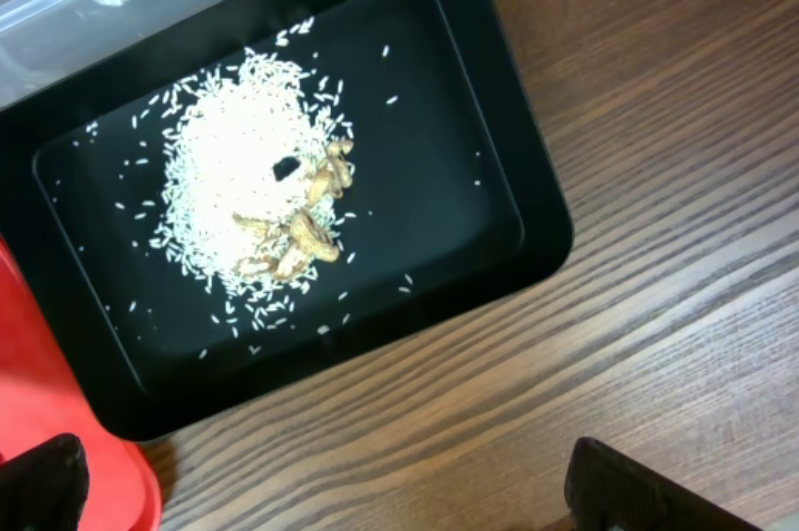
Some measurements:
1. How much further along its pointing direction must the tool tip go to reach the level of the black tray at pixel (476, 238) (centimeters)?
Around 20.0 cm.
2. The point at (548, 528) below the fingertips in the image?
Yes.
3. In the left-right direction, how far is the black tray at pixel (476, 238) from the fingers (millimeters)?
Right: 85 mm.
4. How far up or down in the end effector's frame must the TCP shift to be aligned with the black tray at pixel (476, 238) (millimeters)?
Down: 28 mm.
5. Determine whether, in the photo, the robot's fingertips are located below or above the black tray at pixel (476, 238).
Below.
